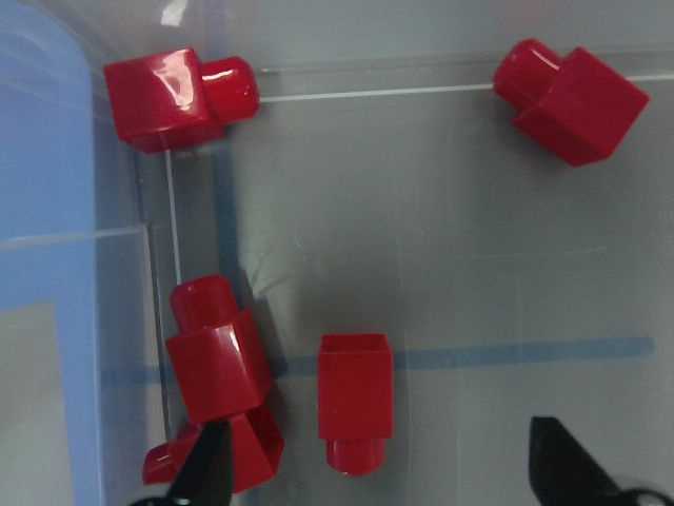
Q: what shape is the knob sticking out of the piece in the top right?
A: it's a short, rounded cylinder.
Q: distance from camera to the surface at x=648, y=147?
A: Roughly 23.6 centimeters
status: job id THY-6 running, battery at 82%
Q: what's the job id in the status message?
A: the job id is THY-6.
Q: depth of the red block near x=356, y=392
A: Roughly 20.3 centimeters
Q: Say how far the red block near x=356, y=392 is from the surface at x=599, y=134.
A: Roughly 14.5 centimeters
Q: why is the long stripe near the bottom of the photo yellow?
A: the stripe isn't yellow, it's blue.
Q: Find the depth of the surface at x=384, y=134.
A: Roughly 23.5 centimeters
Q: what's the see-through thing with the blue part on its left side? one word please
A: container
